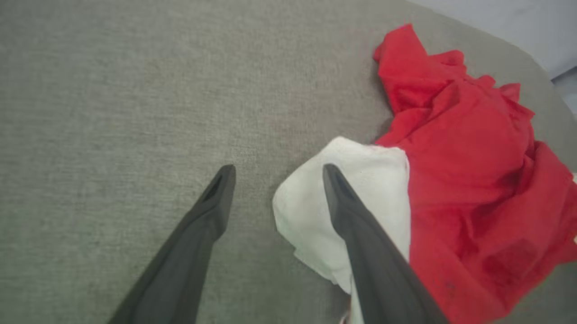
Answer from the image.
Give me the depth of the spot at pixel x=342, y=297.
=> 157 mm
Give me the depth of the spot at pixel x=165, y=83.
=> 165 mm
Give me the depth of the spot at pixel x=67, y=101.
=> 142 mm
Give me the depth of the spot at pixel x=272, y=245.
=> 152 mm
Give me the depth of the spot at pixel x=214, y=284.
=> 136 mm
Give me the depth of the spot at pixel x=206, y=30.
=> 196 mm
